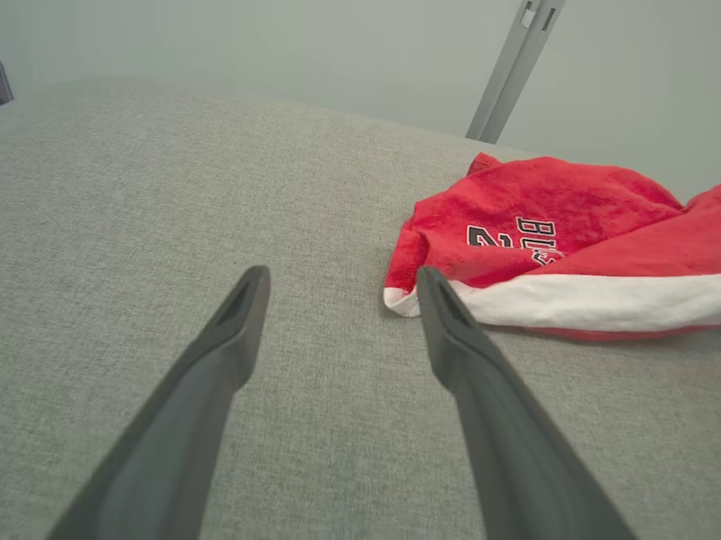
1. Along the viewing direction, how far away is the spot at pixel <80, 51>, in cm?
From the lens, the spot at pixel <80, 51> is about 55.8 centimeters away.
2. The spot at pixel <375, 340> is how far from the camera, in cm?
The distance from the camera to the spot at pixel <375, 340> is 17.8 centimeters.
3. Determine whether the spot at pixel <371, 500> is located at a distance greater than 8.9 centimeters from the camera.
yes
4. How far does the spot at pixel <44, 52> lie from the point of view of this shot, in cm?
The spot at pixel <44, 52> sits 55.5 centimeters from the camera.
5. Estimate the camera's range to the spot at pixel <466, 350>. [cm]
The depth of the spot at pixel <466, 350> is 8.3 centimeters.
